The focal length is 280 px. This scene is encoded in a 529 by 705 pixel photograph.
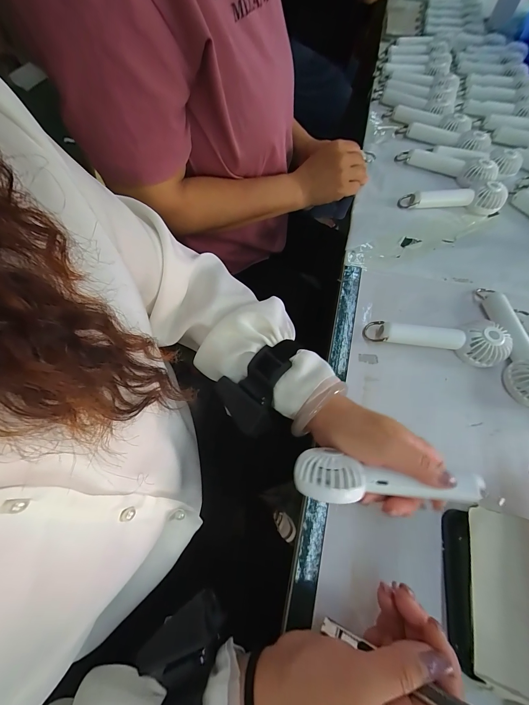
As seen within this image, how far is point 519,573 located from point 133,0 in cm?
54.7

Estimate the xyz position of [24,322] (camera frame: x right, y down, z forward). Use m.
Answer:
(-0.095, -0.012, 0.111)

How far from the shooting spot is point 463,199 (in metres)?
0.454

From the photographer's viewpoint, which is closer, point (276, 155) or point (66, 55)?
point (66, 55)

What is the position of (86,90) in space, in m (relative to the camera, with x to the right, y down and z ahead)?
(-0.158, -0.234, 0.250)

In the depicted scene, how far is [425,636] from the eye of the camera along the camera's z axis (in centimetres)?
18.3

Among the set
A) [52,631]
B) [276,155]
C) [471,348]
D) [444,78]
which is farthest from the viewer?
[444,78]

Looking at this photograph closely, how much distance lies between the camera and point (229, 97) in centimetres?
32.8

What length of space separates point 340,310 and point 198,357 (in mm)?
196

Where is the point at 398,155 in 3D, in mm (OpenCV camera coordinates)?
(250, -369, 525)

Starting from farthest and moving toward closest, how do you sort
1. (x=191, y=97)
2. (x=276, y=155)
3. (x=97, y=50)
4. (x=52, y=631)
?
(x=276, y=155) > (x=191, y=97) > (x=97, y=50) > (x=52, y=631)

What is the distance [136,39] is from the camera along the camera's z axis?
232 mm

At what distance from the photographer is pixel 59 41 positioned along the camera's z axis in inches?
9.00

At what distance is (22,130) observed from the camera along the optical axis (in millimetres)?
145

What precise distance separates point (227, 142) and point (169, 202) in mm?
101

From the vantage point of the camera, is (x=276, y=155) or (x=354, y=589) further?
(x=276, y=155)

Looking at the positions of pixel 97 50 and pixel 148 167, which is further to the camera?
pixel 148 167

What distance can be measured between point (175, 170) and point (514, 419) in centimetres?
48.1

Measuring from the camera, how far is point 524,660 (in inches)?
8.07

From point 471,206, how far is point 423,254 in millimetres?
140

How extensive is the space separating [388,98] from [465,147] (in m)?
0.212

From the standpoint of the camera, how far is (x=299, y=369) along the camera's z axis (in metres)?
0.264

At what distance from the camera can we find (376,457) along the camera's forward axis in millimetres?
229
